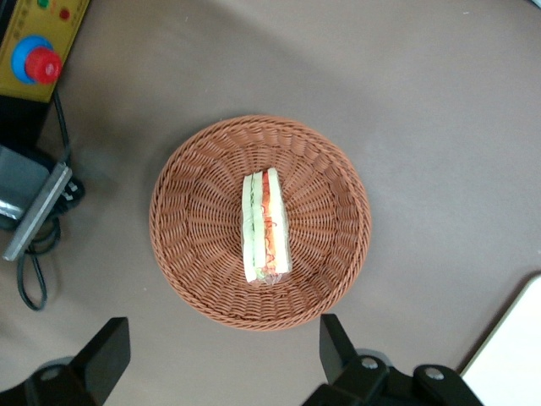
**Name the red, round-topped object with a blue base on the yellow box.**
A push button, likely an emergency stop

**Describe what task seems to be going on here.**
The gripper seems to be either picking up a wrapped sandwich from a wicker basket or has just placed it there.

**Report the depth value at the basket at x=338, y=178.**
about 42.7 centimeters

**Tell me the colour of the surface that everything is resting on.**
The surface is grey.

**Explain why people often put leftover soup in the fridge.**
Keeping it cold slows the growth of bacteria, so it stays safe to eat for longer.

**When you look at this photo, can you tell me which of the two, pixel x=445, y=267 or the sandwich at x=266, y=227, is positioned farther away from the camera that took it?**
pixel x=445, y=267

